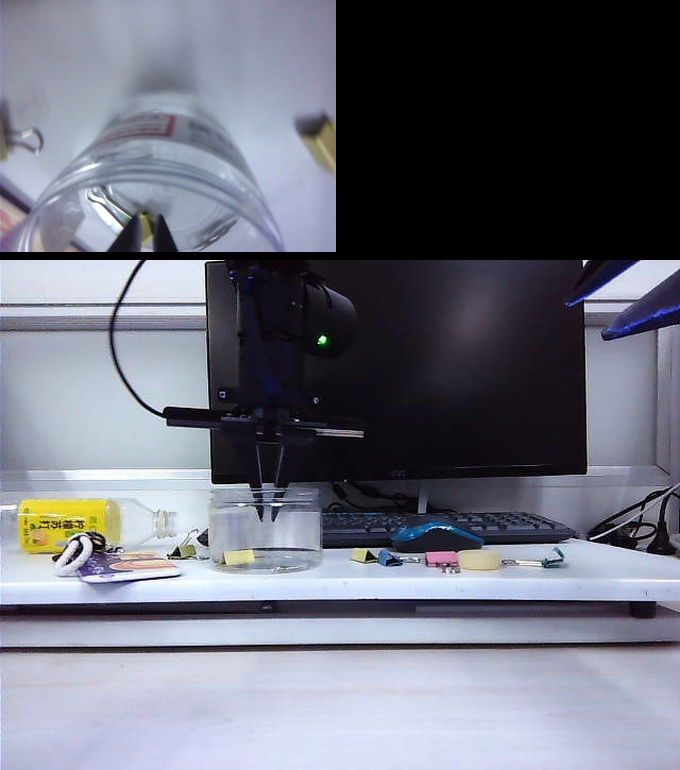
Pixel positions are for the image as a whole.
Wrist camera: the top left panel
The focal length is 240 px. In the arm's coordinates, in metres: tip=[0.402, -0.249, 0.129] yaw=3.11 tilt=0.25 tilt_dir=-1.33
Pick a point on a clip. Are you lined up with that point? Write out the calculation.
Clip: pixel (146, 228)
Where the gripper would land: (162, 171)
Offset right in the image ~ -0.009 m
Offset up in the image ~ -0.034 m
Image right, in the arm's axes = (cos(yaw), sin(yaw)) = (cos(3.11), sin(3.11)) = (-1.000, 0.032)
Image up, in the arm's axes = (-sin(yaw), cos(yaw)) = (-0.032, -1.000)
Move = offset right * image right + offset up * image up = -0.009 * (-1.000, 0.032) + (-0.034) * (-0.032, -1.000) = (0.010, 0.034) m
Target = tip + move = (0.402, -0.249) + (0.010, 0.034) = (0.412, -0.215) m
Distance to move = sqrt(0.010**2 + 0.034**2) = 0.035 m
Lined up (within 0.02 m)? 0.035 >= 0.02, so no
